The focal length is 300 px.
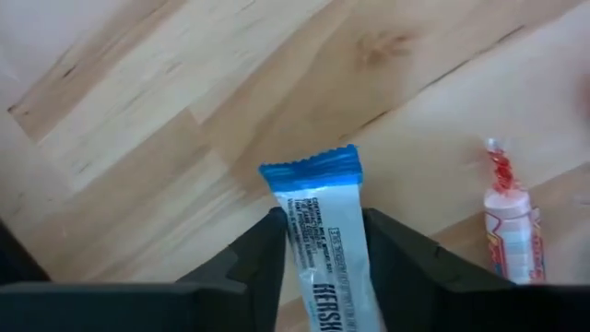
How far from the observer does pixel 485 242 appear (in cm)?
10.0

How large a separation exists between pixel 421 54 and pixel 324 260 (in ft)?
0.231

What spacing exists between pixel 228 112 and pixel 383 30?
56mm

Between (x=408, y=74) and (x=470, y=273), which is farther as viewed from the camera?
(x=408, y=74)

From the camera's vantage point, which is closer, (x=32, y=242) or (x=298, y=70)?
(x=298, y=70)

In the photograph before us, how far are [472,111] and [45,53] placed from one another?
15.0cm

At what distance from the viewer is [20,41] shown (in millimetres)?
110

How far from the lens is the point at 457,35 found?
0.086 metres

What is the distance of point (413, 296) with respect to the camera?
0.069 metres

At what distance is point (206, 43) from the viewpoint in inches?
3.89

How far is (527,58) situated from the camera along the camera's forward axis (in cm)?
8.5

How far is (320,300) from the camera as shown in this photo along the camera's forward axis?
10.1cm

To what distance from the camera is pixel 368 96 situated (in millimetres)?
95

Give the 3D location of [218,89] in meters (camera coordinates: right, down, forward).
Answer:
(-0.027, -0.027, 0.102)

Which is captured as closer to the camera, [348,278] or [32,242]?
[348,278]

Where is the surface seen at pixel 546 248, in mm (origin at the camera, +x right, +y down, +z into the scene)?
(82, 26, 97)

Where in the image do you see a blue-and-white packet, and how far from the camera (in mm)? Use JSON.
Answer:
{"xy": [324, 234], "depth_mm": 94}

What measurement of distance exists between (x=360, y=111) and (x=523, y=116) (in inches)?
1.89
